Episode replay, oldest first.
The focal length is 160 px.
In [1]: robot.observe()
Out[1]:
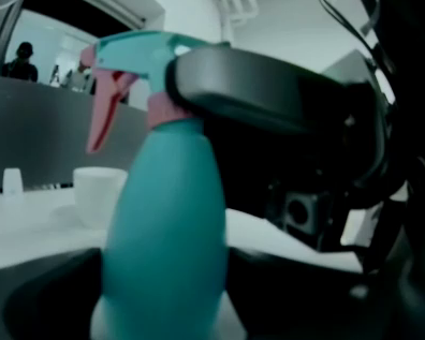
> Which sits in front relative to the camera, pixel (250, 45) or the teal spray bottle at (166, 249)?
the teal spray bottle at (166, 249)
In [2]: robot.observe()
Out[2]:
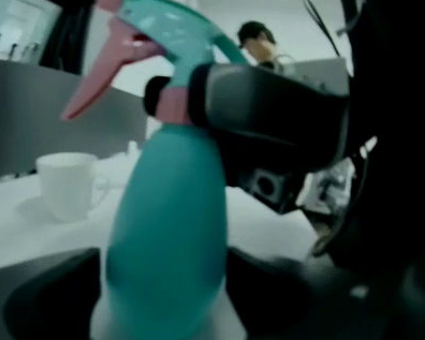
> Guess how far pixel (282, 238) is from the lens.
approximately 0.231 metres
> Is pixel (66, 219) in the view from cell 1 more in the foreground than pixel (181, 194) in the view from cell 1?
no
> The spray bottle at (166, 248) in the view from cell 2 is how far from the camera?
approximately 0.062 metres
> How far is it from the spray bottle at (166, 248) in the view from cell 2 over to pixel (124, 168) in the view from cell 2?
approximately 0.417 metres
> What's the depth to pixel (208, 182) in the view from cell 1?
approximately 0.070 metres
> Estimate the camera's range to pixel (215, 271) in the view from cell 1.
approximately 0.067 metres
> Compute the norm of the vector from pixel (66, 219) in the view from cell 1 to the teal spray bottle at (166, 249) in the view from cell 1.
approximately 0.229 metres
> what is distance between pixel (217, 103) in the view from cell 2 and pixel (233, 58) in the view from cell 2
approximately 0.057 metres
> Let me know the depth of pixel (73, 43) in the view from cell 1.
approximately 2.314 metres
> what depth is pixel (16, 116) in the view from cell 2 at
approximately 0.154 metres
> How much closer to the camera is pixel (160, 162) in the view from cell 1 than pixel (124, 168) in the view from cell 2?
0.346 metres
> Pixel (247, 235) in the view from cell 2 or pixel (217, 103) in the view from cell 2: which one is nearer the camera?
pixel (217, 103) in the view from cell 2
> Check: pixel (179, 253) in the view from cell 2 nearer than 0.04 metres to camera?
no
